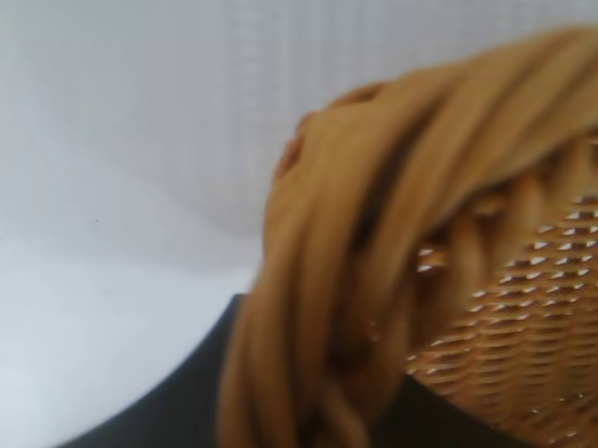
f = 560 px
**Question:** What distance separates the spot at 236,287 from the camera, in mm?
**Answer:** around 239 mm

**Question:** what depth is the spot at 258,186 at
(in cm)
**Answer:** around 22.5 cm

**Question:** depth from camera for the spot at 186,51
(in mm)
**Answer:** around 198 mm

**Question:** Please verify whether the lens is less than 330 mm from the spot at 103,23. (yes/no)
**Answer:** yes

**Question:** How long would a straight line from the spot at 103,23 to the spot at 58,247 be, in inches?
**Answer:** around 3.3 in

